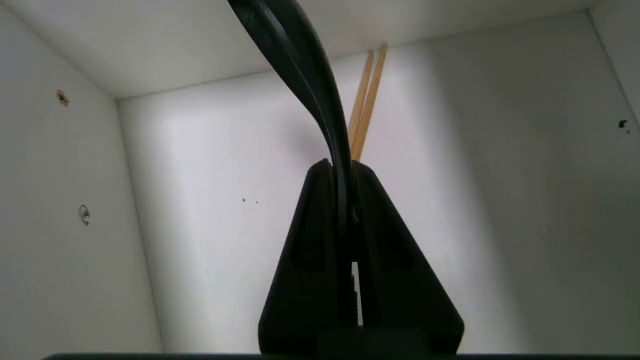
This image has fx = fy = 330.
Q1. i need the depth for the spot at <136, 334>
I need it in millimeters. No need to be exact. Tell me briefly.
A1. 187 mm.

Q2. I need to know if the white drawer floor at <500, 200> is closer than 120 mm to the camera.
A2. no

Q3. Can you tell how far the spot at <278, 119> is from the camera, in millimeters? No need to be exact. Tell me briefly.
A3. Close to 241 mm.

Q4. Based on this photo, what's the distance between the white drawer floor at <500, 200> and the spot at <278, 119>, in millimeters? No need to be exact. Answer in a sentence.
A4. I'd say 168 mm.

Q5. From where the camera stands, is the spot at <238, 219> or the spot at <117, 18> closer? Tell me briefly.
A5. Should be the spot at <117, 18>.

Q6. Can you tell how far the spot at <595, 185> is from the camera, in millimeters? No need to be exact. Answer in a sentence.
A6. It's about 227 mm away.

